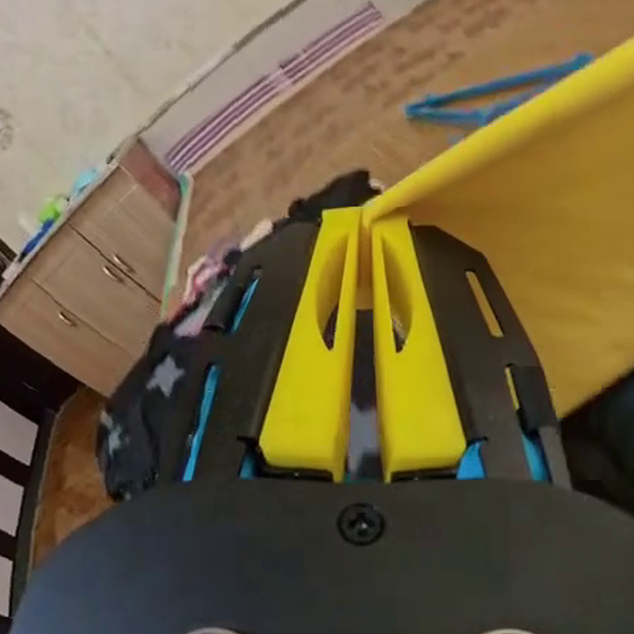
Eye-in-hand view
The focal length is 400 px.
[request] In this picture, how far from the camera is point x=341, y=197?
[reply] 543 mm
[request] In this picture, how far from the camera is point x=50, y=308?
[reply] 1823 mm
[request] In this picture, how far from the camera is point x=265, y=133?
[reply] 1618 mm
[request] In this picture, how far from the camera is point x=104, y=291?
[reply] 1815 mm
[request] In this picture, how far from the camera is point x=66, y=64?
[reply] 1500 mm
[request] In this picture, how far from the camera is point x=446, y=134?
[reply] 747 mm
